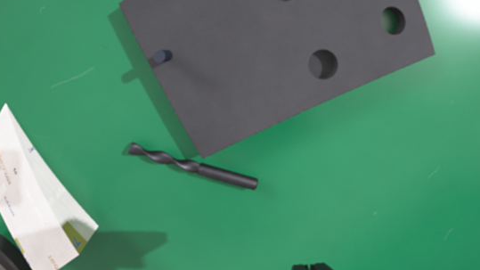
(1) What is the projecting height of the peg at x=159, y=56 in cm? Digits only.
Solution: 1.3
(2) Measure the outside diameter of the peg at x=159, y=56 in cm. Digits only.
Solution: 0.6
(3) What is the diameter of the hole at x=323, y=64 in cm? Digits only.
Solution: 1.6
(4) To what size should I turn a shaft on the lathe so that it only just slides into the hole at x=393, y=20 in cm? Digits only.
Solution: 1.6
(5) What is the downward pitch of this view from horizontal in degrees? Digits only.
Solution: 72
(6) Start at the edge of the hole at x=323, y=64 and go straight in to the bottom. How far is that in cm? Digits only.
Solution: 0.6
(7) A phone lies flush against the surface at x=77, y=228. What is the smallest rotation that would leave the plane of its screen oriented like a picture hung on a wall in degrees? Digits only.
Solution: 0
